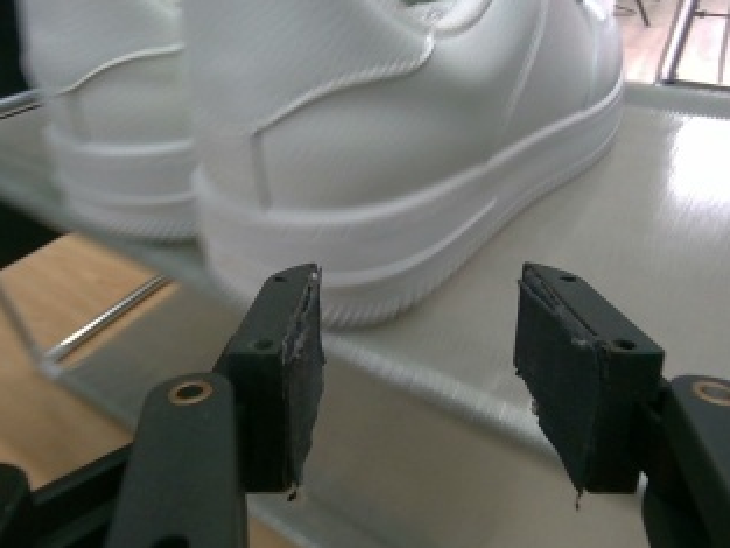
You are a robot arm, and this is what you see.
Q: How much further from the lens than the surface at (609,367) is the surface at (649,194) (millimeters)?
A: 152 millimetres
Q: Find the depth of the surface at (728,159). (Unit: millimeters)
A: 237 millimetres
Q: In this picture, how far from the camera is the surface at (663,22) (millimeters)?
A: 2619 millimetres
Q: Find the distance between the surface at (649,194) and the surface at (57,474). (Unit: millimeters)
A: 391 millimetres
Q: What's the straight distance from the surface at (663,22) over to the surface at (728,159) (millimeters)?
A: 3044 millimetres
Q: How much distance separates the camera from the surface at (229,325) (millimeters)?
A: 435 millimetres
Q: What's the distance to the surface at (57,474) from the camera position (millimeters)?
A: 341 millimetres
